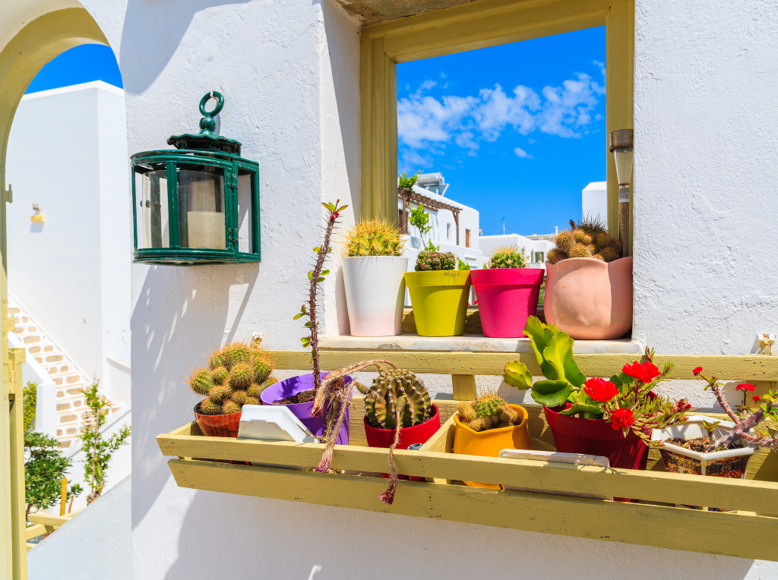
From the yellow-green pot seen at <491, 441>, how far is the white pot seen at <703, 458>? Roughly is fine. ~331mm.
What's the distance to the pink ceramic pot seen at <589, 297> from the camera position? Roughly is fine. ~1233mm.
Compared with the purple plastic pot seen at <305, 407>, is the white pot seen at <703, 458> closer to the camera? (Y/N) Y.
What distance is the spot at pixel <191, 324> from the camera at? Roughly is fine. ~1584mm.
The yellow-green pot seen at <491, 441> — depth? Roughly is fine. ~1123mm.
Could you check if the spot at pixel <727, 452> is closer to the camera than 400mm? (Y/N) N.
